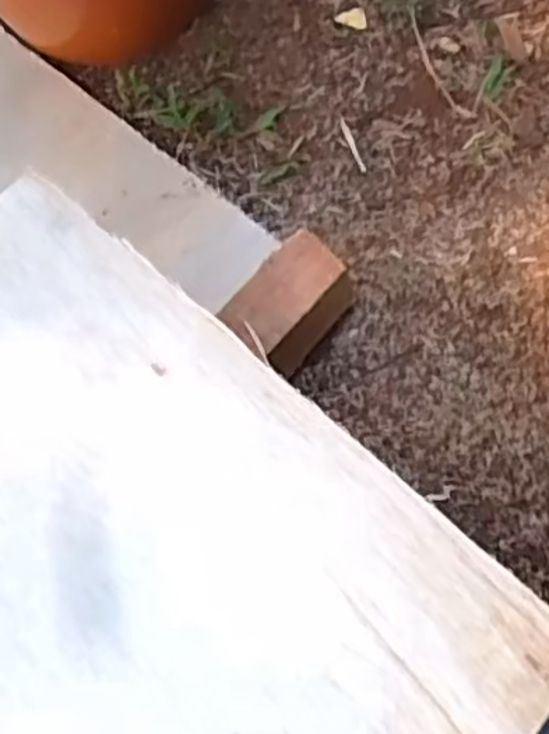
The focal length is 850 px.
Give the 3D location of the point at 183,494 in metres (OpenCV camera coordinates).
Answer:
(-0.039, 0.053, 0.381)

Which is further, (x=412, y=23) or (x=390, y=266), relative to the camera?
(x=412, y=23)

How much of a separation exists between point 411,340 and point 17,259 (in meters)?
0.223

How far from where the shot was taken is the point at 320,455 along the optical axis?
0.376 metres

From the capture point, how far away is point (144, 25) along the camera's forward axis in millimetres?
541

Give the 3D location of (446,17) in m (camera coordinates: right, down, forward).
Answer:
(0.122, -0.248, 0.569)

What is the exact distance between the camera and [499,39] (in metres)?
0.564

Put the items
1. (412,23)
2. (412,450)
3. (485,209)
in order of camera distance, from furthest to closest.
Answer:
(412,23) → (485,209) → (412,450)

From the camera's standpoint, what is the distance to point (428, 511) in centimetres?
36.7

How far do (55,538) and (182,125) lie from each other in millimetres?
292

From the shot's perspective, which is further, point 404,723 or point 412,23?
point 412,23

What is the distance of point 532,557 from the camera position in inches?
17.98

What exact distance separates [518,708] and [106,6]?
1.437ft

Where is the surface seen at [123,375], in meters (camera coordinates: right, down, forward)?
(-0.070, 0.003, 0.398)

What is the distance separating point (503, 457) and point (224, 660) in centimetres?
19.6

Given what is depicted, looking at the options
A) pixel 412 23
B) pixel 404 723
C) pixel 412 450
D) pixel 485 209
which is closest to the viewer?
pixel 404 723

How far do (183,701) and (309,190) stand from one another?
0.307 m

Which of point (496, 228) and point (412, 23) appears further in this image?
point (412, 23)

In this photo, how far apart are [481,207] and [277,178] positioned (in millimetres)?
132

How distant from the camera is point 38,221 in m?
0.423

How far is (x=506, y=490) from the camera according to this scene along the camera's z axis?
0.466 meters

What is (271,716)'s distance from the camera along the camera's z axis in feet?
1.141

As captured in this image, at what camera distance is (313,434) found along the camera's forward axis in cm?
37.9
